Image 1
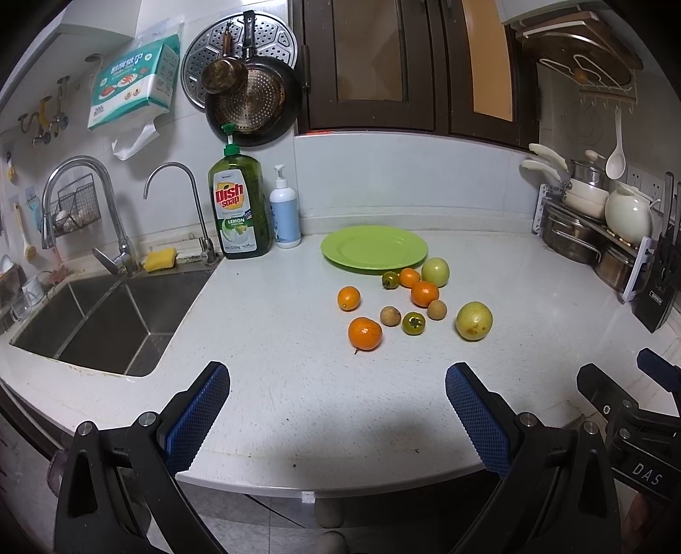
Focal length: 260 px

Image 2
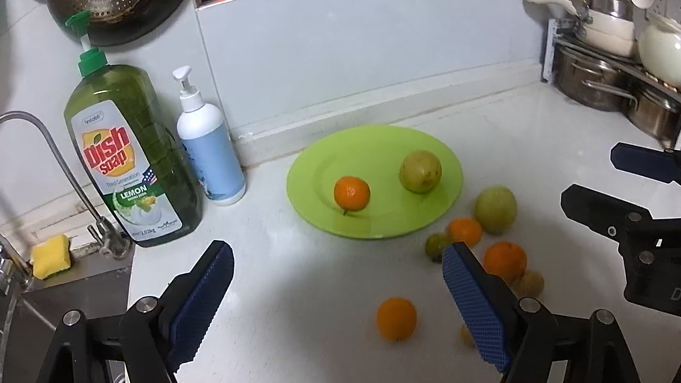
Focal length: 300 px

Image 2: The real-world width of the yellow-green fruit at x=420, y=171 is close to 4.9 cm.
